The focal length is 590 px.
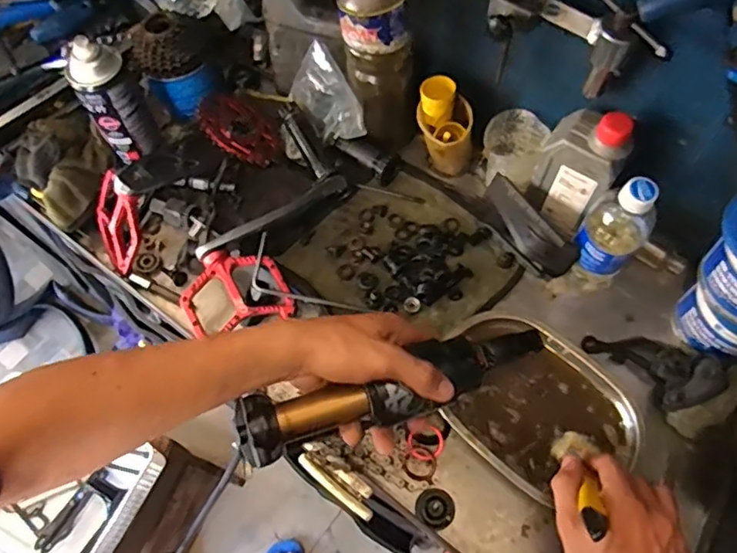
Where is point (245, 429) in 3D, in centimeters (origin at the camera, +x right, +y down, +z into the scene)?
(-9.4, 11.6, 44.6)

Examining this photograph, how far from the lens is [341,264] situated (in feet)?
2.300

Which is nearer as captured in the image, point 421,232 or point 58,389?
point 58,389

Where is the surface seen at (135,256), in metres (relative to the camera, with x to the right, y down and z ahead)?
(-0.276, -0.023, 0.694)

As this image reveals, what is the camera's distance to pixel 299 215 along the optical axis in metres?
0.703

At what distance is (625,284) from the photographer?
2.283 ft

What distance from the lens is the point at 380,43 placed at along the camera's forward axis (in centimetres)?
60.2

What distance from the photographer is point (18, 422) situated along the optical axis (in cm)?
36.8

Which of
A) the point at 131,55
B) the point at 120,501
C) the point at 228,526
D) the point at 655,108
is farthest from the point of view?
the point at 228,526

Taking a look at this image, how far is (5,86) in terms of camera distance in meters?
0.740

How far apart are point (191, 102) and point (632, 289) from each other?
60.4 centimetres

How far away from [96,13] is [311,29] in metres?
0.331

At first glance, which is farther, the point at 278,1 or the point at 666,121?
the point at 278,1

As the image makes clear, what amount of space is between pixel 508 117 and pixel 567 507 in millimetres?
423

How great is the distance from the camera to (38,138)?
71.1 centimetres

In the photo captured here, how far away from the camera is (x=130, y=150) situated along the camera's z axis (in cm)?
73.6

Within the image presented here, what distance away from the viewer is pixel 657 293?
0.685 m

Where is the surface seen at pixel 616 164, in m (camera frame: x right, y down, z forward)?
(0.242, -0.110, 0.574)

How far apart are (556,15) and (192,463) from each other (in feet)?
3.369

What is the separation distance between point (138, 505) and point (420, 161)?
0.744 meters

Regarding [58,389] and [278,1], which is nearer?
[58,389]

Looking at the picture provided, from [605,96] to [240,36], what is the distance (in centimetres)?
51.1

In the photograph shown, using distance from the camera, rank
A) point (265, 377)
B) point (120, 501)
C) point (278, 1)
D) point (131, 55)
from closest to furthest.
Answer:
point (265, 377)
point (278, 1)
point (131, 55)
point (120, 501)
